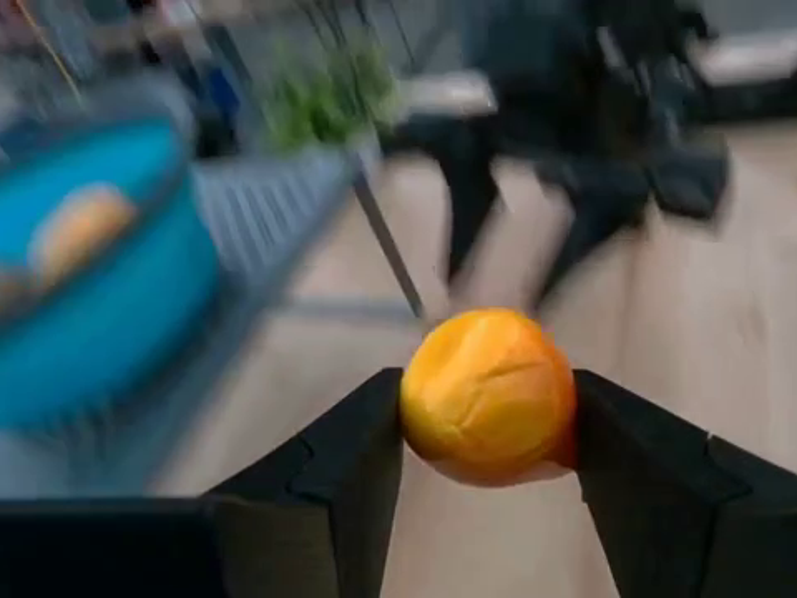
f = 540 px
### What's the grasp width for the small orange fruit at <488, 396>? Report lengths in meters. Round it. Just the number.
0.03

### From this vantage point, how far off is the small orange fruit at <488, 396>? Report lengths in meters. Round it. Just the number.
0.09

